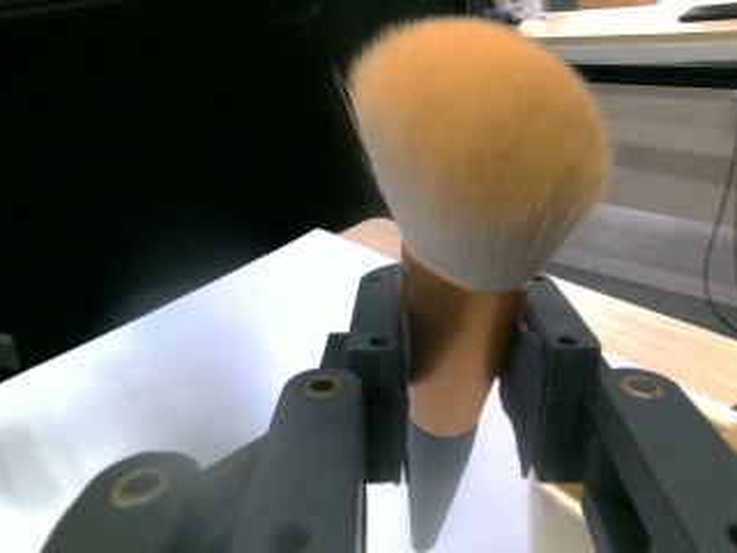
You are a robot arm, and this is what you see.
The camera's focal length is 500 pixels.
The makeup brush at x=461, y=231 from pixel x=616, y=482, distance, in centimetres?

~4.1 cm

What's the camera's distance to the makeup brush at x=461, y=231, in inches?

~2.7 in

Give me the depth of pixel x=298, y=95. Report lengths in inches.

~58.2 in

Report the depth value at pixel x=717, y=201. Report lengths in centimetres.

~124.9 cm

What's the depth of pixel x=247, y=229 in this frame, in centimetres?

~145.9 cm

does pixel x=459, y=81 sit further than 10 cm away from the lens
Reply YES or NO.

NO

